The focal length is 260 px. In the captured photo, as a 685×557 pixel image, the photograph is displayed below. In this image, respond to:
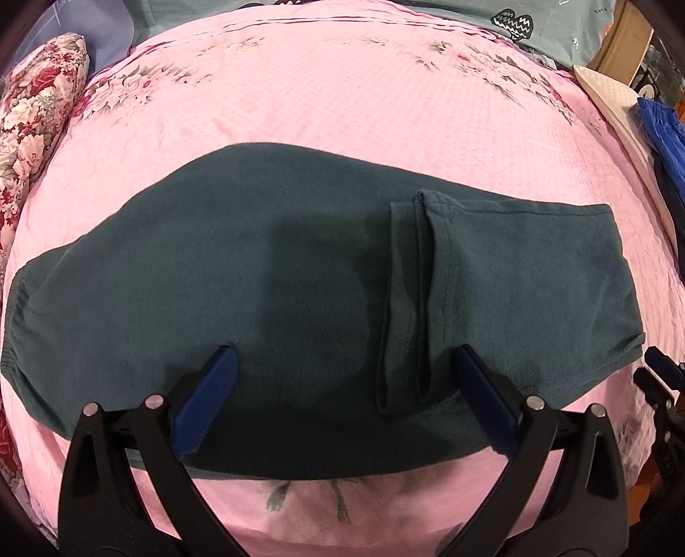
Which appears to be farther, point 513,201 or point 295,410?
point 513,201

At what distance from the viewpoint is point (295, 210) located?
0.127m

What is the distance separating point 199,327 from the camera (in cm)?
10.6

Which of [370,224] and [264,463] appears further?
[370,224]

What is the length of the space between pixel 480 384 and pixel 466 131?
20.3cm

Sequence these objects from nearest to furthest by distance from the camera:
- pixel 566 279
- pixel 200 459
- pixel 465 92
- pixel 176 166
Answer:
pixel 200 459 < pixel 566 279 < pixel 176 166 < pixel 465 92

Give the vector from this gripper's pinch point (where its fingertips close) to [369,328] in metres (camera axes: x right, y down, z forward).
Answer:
(0.012, -0.012, -0.021)

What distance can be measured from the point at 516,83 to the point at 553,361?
1.339ft

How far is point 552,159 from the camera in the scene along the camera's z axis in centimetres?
19.1

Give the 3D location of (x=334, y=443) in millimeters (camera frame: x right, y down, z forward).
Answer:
(-3, 69, 92)

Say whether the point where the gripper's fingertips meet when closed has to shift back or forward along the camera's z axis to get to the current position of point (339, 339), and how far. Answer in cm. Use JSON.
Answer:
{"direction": "back", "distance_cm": 2.3}

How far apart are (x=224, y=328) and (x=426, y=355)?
0.088 meters

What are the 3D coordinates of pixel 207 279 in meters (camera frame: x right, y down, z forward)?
(-0.064, 0.003, 0.114)

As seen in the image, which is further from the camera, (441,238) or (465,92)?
(465,92)

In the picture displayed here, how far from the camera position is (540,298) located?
0.112 m

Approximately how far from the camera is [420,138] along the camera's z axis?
0.578ft

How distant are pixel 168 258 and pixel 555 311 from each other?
0.209 metres

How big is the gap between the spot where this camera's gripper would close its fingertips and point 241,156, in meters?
0.117

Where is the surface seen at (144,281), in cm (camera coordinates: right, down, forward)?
(-10.4, 0.4, 11.0)

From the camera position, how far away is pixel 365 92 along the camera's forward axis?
197 mm

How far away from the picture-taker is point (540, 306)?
4.34 inches

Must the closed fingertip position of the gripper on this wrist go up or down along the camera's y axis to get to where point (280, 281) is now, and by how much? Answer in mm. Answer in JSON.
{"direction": "up", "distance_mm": 31}

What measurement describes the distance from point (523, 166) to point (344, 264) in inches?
7.52

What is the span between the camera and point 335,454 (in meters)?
0.090

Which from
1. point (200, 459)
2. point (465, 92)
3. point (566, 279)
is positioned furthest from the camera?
point (465, 92)

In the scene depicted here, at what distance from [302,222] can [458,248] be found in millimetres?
76

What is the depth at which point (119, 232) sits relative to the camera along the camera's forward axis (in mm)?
115
